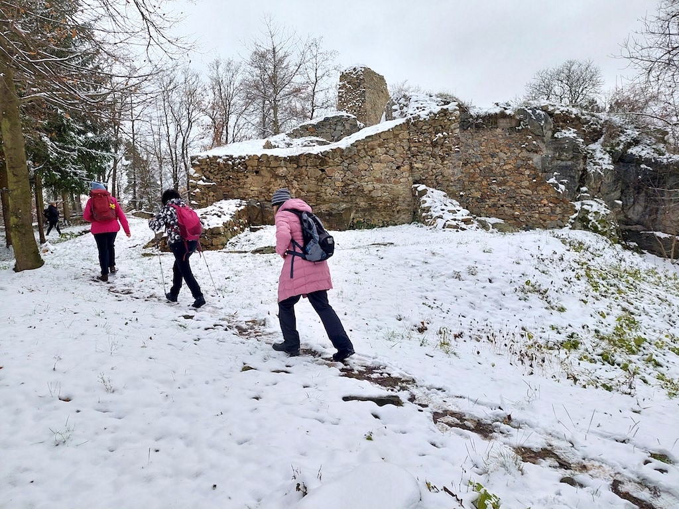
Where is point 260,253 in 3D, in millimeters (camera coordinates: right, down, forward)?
(-2211, -28, 9484)

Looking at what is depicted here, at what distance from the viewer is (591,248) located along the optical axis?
9.71 meters

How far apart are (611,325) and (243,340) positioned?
20.5 ft

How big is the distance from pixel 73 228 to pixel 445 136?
18.5 m

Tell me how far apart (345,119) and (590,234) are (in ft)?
39.2

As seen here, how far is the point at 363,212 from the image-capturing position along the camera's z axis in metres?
13.4

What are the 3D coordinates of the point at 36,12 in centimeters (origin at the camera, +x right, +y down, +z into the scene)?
(-556, -443, 618)

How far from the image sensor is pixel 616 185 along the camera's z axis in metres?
13.1

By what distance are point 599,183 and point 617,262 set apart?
557 centimetres

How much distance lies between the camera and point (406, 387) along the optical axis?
337 cm

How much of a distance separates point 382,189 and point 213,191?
6.55 metres

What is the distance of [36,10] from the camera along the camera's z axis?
6121 mm

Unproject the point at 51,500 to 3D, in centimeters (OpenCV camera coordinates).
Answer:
(-141, 121, 165)

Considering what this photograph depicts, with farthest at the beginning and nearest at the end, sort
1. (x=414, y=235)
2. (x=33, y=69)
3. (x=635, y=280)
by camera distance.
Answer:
(x=414, y=235) → (x=635, y=280) → (x=33, y=69)

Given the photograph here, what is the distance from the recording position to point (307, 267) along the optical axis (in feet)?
11.7

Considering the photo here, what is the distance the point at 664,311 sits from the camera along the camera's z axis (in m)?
6.82

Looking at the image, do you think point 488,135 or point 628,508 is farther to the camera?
point 488,135

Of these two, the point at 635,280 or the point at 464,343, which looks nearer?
the point at 464,343

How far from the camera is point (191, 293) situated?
5.64 metres

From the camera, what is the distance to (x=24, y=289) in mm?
5363

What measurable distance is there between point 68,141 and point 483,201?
17.0 metres

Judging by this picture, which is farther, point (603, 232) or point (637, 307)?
point (603, 232)

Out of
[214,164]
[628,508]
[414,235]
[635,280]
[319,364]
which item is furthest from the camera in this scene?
[214,164]
